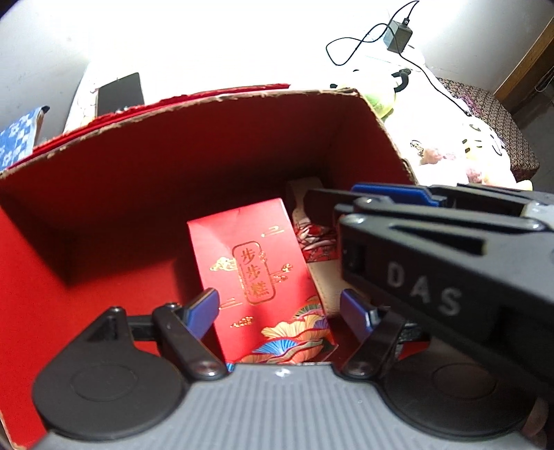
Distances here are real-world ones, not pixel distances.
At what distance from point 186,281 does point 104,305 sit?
0.284 feet

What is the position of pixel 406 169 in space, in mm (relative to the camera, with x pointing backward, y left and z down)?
(-142, -74, -37)

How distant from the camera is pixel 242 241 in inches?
7.63

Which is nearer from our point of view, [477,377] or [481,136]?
[477,377]

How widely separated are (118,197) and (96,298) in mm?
99

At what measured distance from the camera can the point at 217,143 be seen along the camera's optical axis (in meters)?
0.18

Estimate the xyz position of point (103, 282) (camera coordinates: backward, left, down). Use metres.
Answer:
(-0.200, 0.171, 0.050)

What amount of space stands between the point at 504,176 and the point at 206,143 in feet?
1.31

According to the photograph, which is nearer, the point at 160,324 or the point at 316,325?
the point at 160,324

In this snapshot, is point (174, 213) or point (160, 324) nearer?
point (160, 324)

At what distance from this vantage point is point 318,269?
211 mm

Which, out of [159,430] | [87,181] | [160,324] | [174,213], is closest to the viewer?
[159,430]

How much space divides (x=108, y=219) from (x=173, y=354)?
0.641 feet

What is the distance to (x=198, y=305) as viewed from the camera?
11.2cm

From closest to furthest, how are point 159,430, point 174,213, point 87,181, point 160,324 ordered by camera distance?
point 159,430 → point 160,324 → point 87,181 → point 174,213

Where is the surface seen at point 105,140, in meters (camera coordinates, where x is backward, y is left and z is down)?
(-0.130, 0.114, -0.057)

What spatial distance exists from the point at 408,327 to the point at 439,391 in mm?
43

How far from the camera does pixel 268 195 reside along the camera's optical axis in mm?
251

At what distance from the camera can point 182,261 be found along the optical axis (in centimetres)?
22.5

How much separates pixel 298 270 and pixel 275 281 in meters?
0.02

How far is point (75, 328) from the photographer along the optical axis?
0.17 metres

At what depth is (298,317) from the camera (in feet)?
0.58

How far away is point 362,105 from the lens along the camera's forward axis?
0.16 meters
